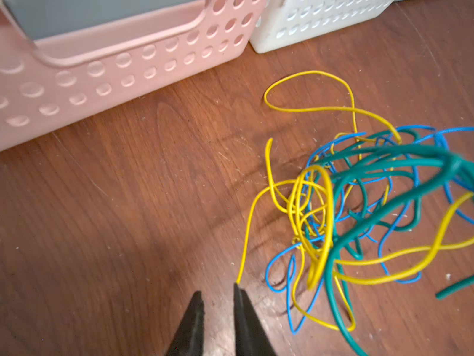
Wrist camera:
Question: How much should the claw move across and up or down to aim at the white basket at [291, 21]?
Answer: Move 0.056 m to the right and 0.124 m up to align with the white basket at [291, 21].

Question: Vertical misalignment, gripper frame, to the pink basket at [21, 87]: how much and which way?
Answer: Around 0.084 m up, I think.

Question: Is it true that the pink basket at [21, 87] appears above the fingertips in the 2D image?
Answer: Yes.

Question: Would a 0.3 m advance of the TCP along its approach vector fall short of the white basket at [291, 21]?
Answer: no

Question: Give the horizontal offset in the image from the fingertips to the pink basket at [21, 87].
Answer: 0.087 m to the left to line up with the pink basket at [21, 87].

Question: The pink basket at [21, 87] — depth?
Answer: Somewhere near 0.086 m.

